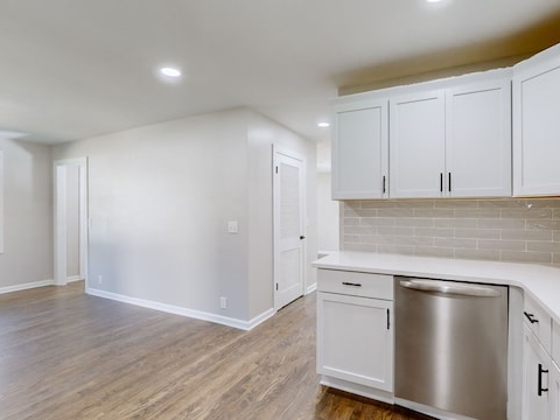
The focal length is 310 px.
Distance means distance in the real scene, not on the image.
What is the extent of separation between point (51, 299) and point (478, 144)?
5.74 m

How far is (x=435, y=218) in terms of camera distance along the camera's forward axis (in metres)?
2.37

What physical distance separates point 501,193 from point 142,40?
2.60 m

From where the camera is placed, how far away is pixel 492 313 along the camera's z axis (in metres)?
1.59

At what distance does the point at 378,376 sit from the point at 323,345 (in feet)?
1.34

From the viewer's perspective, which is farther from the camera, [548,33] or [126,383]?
[126,383]

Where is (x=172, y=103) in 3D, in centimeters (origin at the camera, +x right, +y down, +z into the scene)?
(-112, -113, 335)

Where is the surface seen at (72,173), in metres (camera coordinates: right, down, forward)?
(-3.89, -0.70, 6.18)

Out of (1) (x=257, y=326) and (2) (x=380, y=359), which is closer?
(2) (x=380, y=359)

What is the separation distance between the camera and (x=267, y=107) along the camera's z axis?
341cm

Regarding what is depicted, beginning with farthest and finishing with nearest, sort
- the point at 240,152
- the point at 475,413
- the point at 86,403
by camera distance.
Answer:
the point at 240,152, the point at 86,403, the point at 475,413

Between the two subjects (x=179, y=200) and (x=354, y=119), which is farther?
(x=179, y=200)

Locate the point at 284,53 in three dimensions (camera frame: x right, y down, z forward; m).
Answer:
(0.04, -1.14, 2.22)

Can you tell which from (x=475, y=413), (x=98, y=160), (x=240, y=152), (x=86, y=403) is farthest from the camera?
(x=98, y=160)

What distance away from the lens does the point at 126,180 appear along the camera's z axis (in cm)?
448

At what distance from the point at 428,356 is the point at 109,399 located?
7.12ft

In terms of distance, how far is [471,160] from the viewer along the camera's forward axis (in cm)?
199

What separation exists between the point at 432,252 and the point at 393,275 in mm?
707

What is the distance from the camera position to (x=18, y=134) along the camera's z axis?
4.98 m

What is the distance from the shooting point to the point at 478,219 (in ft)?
7.25

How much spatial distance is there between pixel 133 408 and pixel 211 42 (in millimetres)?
2503

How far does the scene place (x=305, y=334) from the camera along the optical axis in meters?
3.20

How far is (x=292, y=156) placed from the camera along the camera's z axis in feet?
13.9
